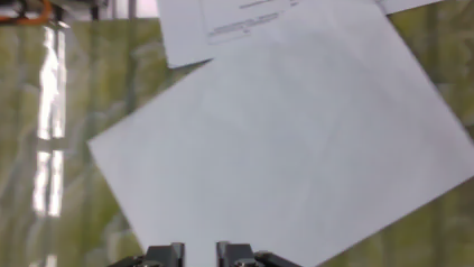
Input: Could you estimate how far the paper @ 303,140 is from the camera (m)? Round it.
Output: 0.46 meters or so.
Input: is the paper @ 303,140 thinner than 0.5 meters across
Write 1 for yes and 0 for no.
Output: 1
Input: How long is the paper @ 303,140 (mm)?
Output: 298 millimeters.
